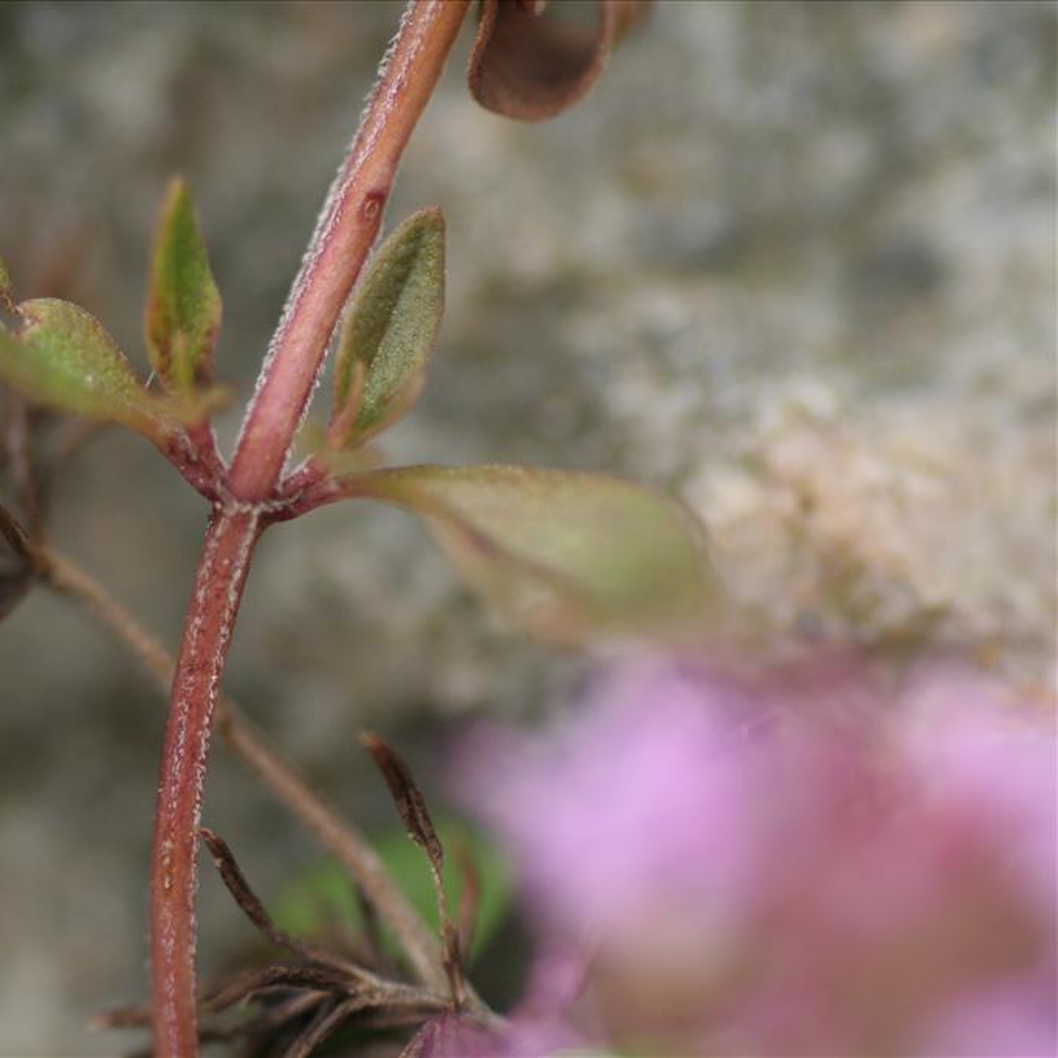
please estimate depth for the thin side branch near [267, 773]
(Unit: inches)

2.0in

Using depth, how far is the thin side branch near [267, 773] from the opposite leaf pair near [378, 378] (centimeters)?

1.2cm

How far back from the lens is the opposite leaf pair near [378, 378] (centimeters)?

4.1cm

